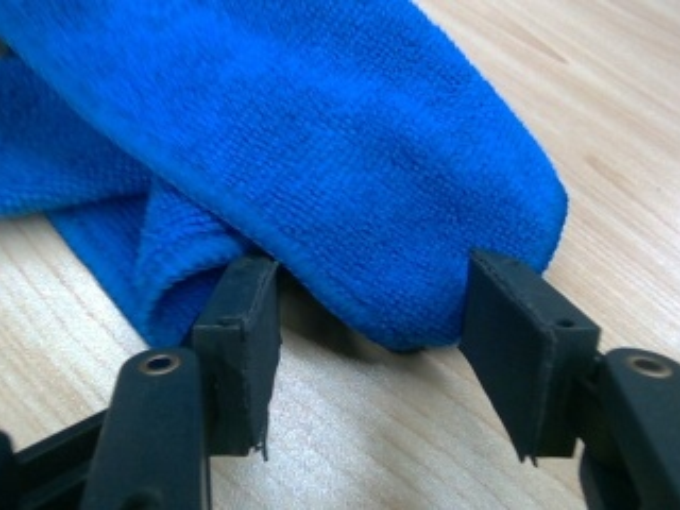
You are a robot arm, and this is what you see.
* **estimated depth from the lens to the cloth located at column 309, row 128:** 11 cm
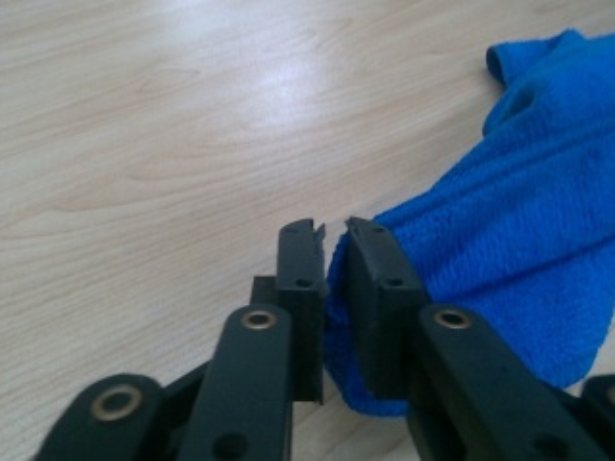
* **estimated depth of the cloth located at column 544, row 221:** 12 cm
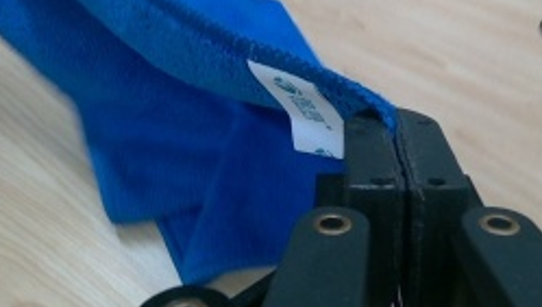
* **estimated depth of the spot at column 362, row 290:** 6 cm
